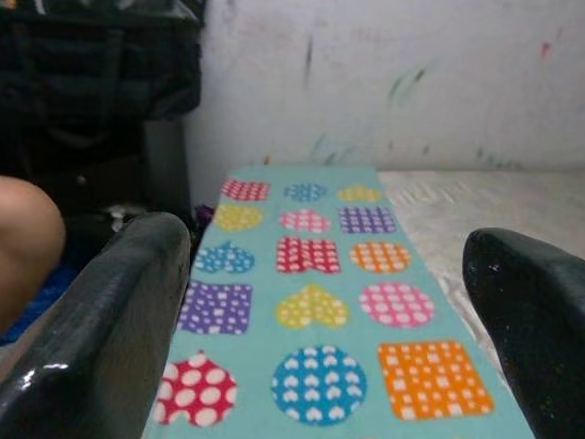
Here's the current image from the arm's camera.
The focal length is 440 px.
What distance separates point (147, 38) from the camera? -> 89.8cm
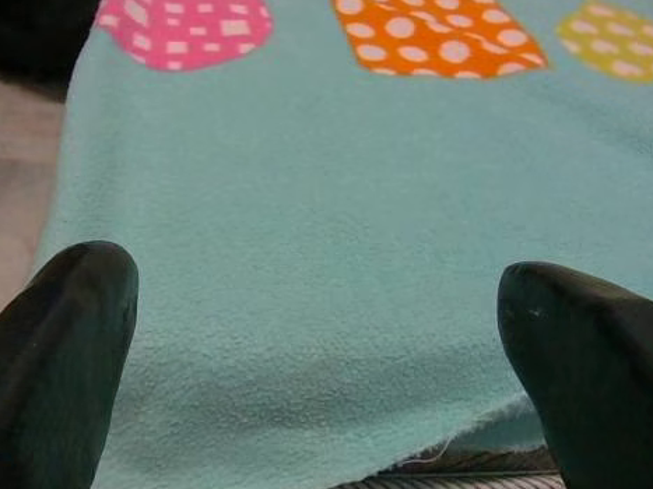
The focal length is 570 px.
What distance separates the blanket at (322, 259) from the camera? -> 23.8cm
